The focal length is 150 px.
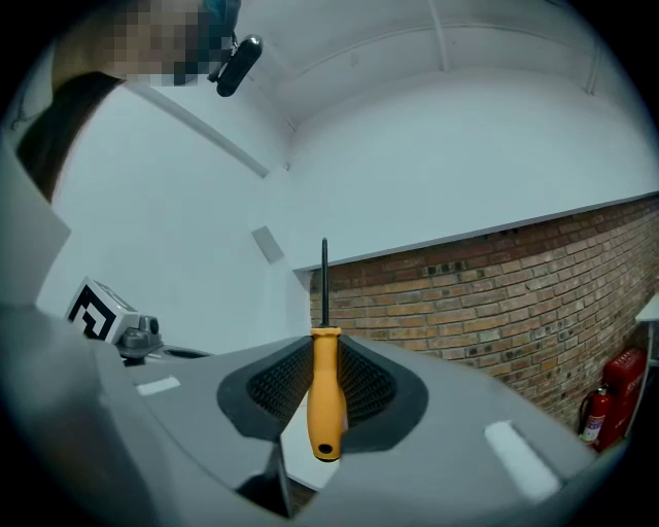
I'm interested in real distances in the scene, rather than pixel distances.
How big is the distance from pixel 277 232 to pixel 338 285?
19.05 inches

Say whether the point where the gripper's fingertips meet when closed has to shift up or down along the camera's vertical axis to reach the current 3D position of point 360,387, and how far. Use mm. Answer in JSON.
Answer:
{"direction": "down", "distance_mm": 21}

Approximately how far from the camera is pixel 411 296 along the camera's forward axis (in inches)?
27.78

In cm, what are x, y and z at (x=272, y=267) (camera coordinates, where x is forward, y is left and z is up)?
(94.6, 35.6, -4.0)

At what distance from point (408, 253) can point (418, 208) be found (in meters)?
0.24

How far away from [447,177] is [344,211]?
566mm

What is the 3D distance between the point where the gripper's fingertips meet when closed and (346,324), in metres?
0.80

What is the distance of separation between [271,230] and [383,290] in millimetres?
706

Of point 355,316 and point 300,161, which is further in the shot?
point 300,161

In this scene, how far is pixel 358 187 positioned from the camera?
32.66 inches

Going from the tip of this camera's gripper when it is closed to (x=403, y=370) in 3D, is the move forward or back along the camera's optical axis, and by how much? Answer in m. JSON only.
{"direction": "back", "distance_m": 0.047}

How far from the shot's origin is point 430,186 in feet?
2.07

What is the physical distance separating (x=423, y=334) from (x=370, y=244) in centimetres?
50.7

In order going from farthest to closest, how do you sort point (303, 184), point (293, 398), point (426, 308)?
1. point (303, 184)
2. point (426, 308)
3. point (293, 398)

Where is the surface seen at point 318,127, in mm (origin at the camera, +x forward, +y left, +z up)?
(1216, 96, 1288)

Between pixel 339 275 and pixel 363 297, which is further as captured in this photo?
pixel 339 275

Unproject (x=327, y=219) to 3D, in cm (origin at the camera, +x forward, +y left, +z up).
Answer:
(88.1, 0.4, 23.9)

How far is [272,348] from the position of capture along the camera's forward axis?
0.09 meters

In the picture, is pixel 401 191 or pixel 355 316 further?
pixel 355 316

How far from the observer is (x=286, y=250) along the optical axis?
91.8cm

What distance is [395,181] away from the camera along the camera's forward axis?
28.60 inches

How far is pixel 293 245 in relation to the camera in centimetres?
96.3

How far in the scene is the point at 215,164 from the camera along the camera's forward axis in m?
0.73

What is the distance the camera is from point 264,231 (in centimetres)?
84.3

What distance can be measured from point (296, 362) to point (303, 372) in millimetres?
14

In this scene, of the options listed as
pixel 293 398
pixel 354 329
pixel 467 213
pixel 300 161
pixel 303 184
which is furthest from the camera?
pixel 300 161

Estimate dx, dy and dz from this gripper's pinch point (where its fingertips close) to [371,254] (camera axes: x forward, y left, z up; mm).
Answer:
(625, -213, 83)
